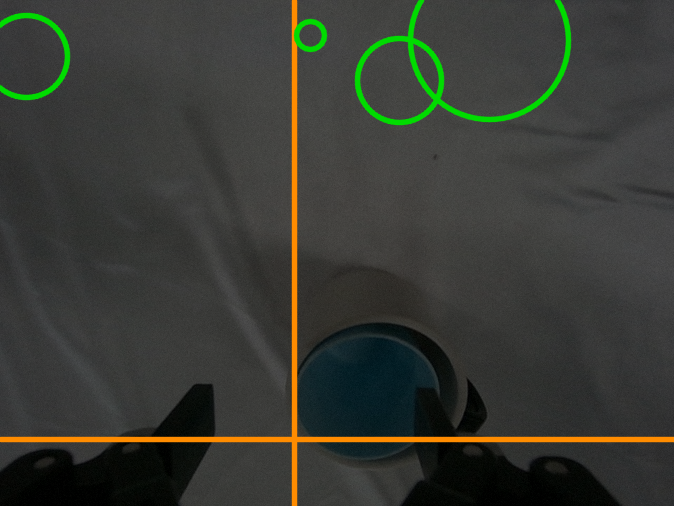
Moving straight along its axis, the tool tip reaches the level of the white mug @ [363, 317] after 4 centimeters.
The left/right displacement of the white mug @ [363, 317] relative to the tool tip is 2 centimeters to the right.
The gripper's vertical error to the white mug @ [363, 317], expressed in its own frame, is 3 centimeters up.
